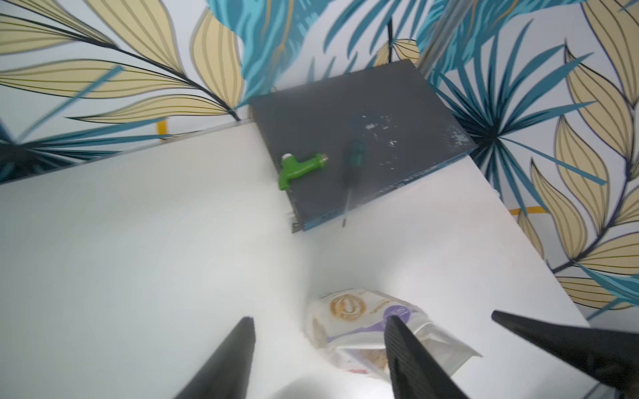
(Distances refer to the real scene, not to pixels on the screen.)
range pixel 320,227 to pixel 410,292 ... 0.202 m
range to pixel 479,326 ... 0.411 m
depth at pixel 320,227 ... 0.442 m
